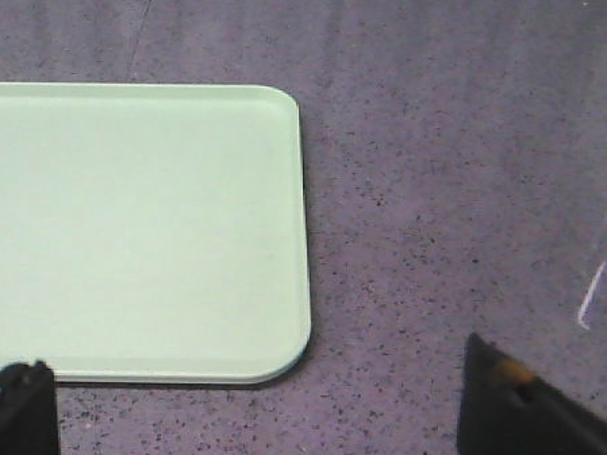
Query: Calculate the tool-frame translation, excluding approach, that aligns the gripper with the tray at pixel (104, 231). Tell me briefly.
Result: Shift 0.088 m to the left and 0.076 m down.
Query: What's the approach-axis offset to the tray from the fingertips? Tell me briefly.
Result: That'd be 0.279 m.
